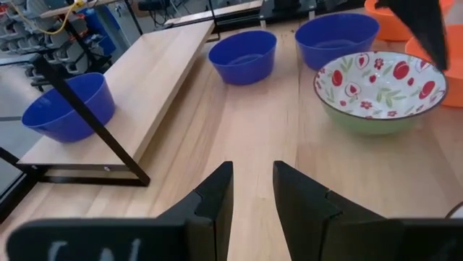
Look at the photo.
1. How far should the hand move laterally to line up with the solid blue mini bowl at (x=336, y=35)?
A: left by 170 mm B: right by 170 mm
B
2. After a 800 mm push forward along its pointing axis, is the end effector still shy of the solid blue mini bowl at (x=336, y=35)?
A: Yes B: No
B
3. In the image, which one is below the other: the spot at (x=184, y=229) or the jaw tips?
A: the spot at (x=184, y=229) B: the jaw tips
A
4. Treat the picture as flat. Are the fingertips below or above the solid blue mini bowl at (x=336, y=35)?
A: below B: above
A
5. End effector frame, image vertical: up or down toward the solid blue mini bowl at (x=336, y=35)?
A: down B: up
B
